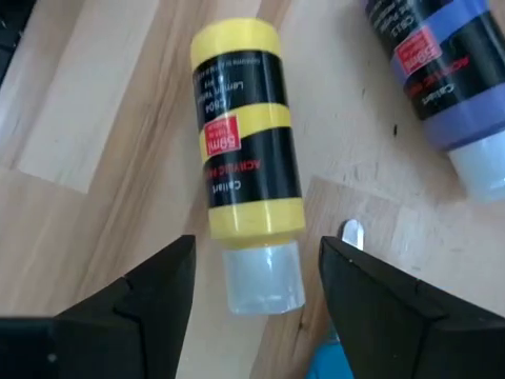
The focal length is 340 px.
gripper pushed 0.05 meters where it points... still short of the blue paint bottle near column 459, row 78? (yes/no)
No
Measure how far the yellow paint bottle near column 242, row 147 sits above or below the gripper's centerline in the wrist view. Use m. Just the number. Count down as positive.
-0.030
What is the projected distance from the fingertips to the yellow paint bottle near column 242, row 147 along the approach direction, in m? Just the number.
0.013
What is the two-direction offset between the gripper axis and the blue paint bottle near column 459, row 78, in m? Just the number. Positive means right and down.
(+0.067, -0.051)
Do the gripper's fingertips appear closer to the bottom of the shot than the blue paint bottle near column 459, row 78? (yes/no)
Yes
